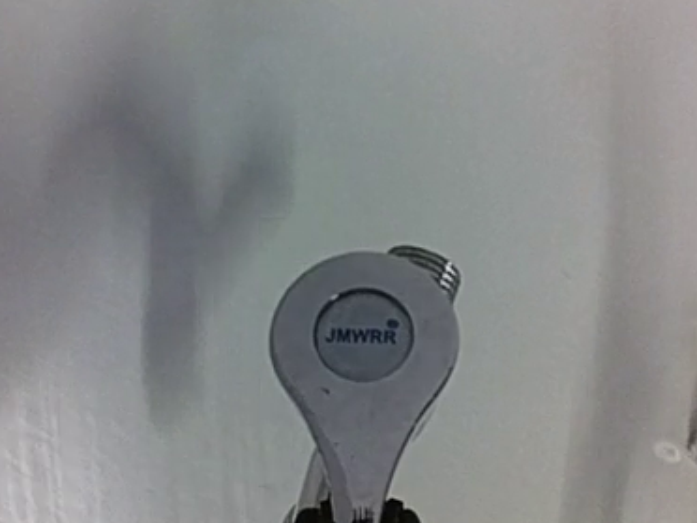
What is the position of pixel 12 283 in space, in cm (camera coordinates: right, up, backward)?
(-8.1, -0.7, -14.0)

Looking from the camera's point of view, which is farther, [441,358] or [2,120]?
[2,120]

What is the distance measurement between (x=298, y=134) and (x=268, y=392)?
80mm

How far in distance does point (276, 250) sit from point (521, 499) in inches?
7.60

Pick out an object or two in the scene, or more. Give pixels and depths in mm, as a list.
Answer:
- table (4,480): 141 mm

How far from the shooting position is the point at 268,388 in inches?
7.59

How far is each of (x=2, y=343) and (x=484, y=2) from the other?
8.61 inches

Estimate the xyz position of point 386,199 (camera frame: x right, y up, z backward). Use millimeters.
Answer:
(13, 21, -218)

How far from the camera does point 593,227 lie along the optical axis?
0.318 metres

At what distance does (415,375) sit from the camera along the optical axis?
9.4cm

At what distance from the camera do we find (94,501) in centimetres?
15.7

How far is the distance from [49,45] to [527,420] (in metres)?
0.254

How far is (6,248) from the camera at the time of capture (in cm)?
13.9

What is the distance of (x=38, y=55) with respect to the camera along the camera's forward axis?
0.454ft

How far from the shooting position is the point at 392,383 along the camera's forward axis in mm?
93

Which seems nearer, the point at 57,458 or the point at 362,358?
the point at 362,358

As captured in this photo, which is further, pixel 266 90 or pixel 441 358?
pixel 266 90

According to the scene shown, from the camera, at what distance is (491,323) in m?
0.264
